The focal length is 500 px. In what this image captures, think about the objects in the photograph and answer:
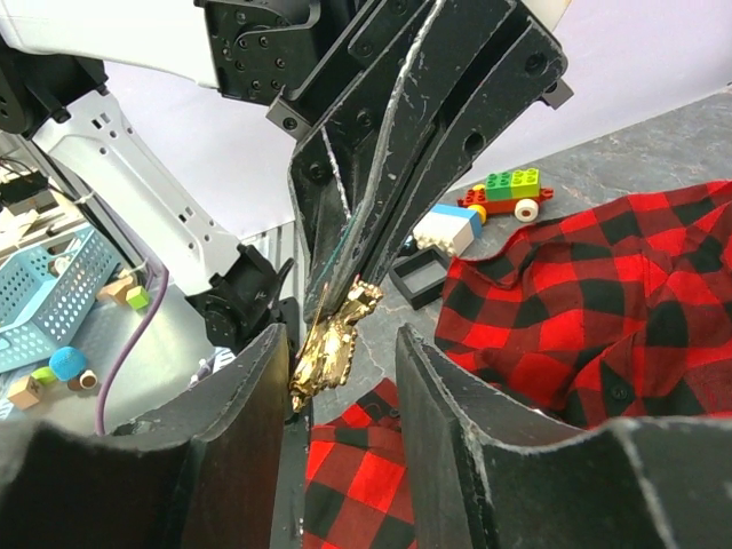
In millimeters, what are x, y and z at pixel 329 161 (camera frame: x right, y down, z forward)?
(-15, -45, 200)

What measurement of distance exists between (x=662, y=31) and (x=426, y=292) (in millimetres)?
529

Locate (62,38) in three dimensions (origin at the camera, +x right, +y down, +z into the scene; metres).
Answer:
(-0.204, -0.159, 0.321)

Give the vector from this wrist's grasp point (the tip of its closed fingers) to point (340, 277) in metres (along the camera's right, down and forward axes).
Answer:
(-0.001, -0.016, 0.006)

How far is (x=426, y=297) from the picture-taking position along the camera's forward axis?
0.573m

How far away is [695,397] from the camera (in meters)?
0.371

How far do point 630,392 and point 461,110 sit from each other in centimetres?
32.4

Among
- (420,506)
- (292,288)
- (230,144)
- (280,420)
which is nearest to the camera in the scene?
(420,506)

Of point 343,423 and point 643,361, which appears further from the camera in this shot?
point 343,423

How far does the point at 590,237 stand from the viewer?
55.8 centimetres

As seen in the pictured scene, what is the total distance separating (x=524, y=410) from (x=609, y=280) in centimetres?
43.5

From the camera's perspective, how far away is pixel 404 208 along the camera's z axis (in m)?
0.164

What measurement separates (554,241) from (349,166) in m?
0.387

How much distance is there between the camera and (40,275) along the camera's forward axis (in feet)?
3.173

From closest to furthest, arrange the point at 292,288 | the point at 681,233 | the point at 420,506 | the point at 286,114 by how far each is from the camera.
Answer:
the point at 420,506
the point at 286,114
the point at 681,233
the point at 292,288

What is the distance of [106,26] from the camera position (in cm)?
30.3

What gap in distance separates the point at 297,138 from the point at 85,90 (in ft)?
0.967

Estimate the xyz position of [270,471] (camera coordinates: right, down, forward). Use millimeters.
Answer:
(-21, 43, 108)

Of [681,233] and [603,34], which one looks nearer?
[681,233]

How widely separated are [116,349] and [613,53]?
0.847m

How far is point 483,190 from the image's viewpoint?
2.164 ft

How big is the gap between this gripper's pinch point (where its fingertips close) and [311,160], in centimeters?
8.3

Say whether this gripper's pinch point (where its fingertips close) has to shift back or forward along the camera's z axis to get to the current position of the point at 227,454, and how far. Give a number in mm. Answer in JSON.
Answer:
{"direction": "back", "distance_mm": 79}

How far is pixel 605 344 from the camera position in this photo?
0.429m

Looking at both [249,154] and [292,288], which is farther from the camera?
[249,154]

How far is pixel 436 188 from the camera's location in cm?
16.9

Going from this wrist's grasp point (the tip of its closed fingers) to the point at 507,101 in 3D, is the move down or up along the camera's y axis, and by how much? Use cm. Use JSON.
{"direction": "up", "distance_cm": 7.7}
